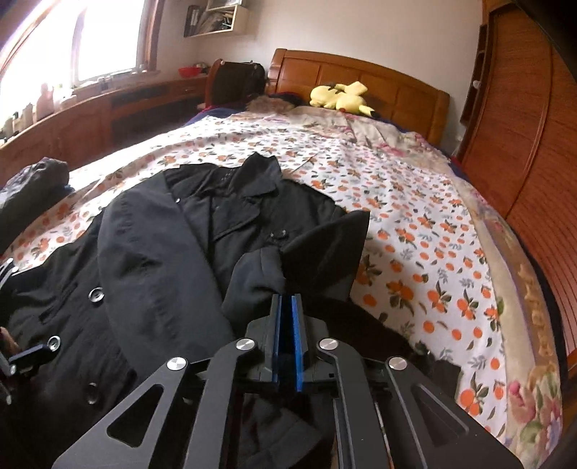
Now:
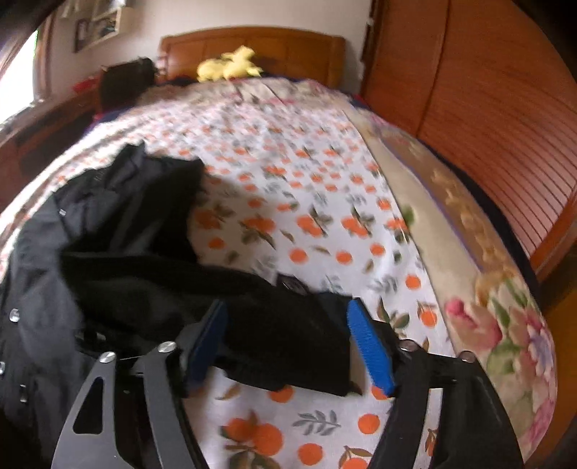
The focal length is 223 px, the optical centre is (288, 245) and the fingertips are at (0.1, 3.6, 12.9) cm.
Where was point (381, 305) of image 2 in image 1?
[473, 378]
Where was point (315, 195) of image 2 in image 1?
[439, 271]
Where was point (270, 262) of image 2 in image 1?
[410, 327]
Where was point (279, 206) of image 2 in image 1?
[414, 276]
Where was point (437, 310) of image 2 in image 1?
[505, 388]
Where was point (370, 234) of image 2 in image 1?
[474, 318]
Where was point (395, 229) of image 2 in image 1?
[491, 317]
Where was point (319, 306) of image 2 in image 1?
[443, 373]
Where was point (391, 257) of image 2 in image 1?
[485, 340]
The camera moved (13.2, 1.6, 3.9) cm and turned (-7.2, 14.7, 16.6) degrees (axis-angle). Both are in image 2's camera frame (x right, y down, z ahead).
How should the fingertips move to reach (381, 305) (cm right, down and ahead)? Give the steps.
Match in image 1: (473, 378)
Lens distortion: too large to triangulate
Depth ≈ 21.9 cm
Right of the camera ≈ 9.9 cm
Down from the camera ≈ 6.4 cm
Offset = (right, down, depth) − fingertips = (9.9, 6.4, 21.9) − (0.1, 3.6, 12.9) = (9.8, 2.8, 9.0) cm
Is that point where the fingertips would close? no
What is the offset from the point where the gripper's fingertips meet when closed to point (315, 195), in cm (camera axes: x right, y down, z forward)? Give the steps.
Match in image 1: (439, 271)
Lens distortion: too large to triangulate
Depth ≈ 35.2 cm
Right of the camera ≈ 4.3 cm
Down from the camera ≈ -8.1 cm
Offset = (right, down, depth) − fingertips = (4.3, -8.1, 35.2) − (0.1, 3.6, 12.9) = (4.2, -11.7, 22.3) cm
Is that point where the fingertips would close? no
